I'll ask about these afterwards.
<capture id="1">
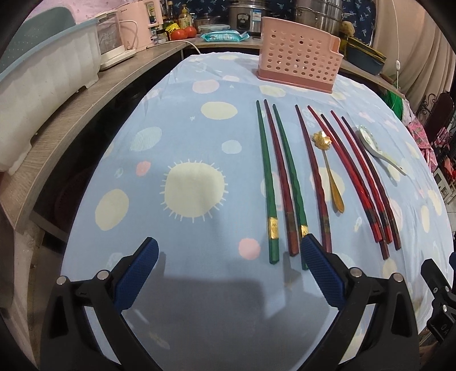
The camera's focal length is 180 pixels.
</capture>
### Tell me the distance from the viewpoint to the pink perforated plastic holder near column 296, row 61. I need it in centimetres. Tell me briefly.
It's about 27.7 cm away.

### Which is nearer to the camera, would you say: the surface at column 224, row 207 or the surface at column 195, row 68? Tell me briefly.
The surface at column 224, row 207 is in front.

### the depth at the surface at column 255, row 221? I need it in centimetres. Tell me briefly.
Around 15.2 cm.

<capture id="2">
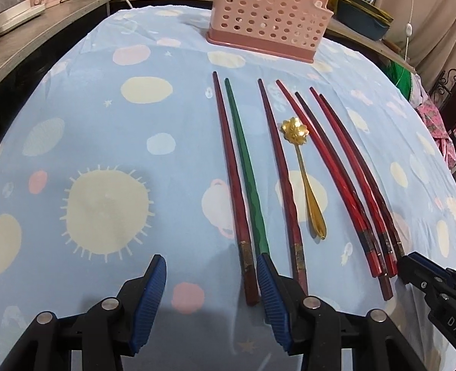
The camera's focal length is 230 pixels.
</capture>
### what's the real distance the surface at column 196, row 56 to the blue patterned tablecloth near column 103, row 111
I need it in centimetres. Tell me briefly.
Roughly 14.6 cm in a straight line.

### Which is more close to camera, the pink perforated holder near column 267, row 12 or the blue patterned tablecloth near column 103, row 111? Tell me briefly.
Closer: the blue patterned tablecloth

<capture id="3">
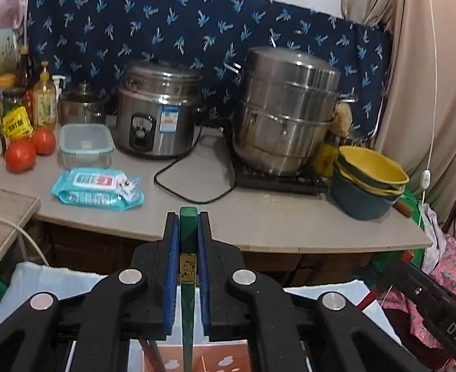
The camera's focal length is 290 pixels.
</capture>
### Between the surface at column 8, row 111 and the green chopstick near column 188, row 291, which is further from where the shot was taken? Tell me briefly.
The surface at column 8, row 111 is further away.

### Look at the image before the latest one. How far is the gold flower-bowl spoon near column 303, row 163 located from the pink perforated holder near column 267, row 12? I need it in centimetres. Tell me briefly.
Close to 24.5 cm.

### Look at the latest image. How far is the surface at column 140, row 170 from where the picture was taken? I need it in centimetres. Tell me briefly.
Around 75.8 cm.

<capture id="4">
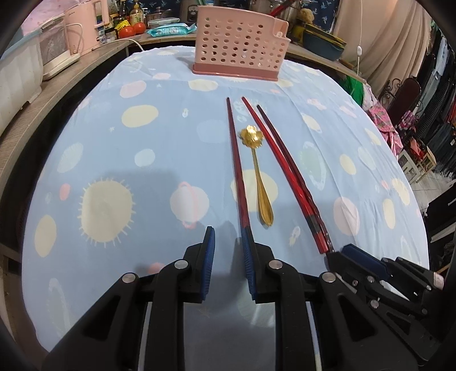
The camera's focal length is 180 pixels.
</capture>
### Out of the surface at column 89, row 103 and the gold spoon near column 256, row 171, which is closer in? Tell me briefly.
The gold spoon near column 256, row 171 is closer.

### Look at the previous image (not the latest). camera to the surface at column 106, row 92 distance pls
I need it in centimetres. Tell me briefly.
Approximately 98.2 cm.

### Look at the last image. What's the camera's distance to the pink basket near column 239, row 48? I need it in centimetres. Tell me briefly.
I'd estimate 25.7 cm.

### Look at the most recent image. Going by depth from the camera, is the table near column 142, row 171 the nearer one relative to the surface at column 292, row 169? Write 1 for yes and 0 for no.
1

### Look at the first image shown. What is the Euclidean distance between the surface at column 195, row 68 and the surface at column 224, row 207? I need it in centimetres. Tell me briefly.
Around 37.7 cm, point to point.

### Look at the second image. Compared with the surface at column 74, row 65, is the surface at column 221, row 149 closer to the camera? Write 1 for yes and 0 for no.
1

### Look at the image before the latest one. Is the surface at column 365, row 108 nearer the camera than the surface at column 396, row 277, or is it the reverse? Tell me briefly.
The surface at column 396, row 277 is the nearer one.

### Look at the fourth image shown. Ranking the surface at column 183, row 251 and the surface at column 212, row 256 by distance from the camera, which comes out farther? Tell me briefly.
It's the surface at column 183, row 251.

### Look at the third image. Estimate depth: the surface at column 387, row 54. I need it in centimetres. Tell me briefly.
It's about 96.6 cm away.

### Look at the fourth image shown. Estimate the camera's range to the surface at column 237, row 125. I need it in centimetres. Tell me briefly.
I'd estimate 21.6 cm.

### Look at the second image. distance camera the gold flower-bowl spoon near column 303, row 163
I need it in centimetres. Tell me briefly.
20.0 cm.

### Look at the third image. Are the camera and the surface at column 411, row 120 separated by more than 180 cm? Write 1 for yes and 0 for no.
0

